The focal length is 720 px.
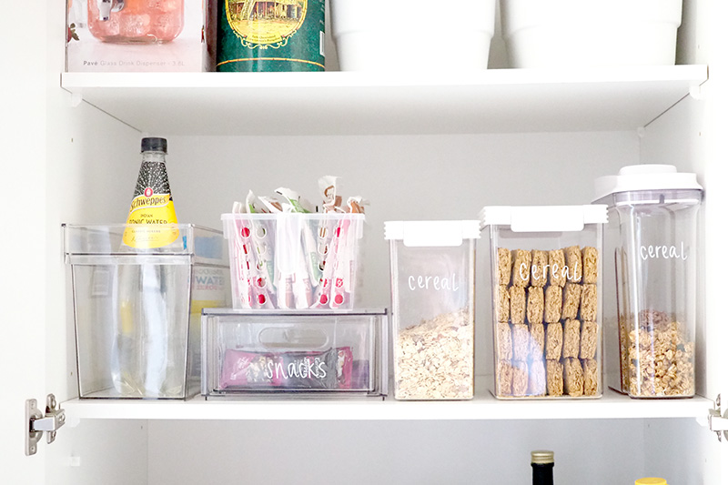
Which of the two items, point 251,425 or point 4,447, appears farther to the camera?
point 251,425

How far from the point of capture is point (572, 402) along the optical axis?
38.9 inches

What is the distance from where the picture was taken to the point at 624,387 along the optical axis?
105 cm

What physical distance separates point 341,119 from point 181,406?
535 mm

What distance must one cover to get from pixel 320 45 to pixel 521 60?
11.8 inches

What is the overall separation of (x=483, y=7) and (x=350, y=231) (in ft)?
1.21

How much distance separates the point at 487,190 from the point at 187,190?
0.56 metres

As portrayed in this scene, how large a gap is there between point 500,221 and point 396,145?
0.41m

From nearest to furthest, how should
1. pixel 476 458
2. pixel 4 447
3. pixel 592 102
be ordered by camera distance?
pixel 4 447, pixel 592 102, pixel 476 458

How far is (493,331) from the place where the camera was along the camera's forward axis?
3.32ft

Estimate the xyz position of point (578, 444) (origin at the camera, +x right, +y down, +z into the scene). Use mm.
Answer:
(390, 367, 1313)

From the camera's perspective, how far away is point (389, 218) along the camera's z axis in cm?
134

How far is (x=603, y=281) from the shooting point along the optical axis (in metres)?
1.10

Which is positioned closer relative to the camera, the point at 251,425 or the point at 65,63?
the point at 65,63

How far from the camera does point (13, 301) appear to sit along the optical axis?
3.02ft

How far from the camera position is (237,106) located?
44.5 inches

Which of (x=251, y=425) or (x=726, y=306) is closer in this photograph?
(x=726, y=306)

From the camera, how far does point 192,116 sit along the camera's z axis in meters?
1.21

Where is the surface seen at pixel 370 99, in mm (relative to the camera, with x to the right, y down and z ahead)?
(10, -215, 1087)

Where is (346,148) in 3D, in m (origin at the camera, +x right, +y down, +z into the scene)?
(-0.03, -0.18, 1.36)

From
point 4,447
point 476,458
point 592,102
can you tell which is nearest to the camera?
point 4,447

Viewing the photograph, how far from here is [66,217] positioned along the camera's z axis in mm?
1026

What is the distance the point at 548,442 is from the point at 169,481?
2.30ft
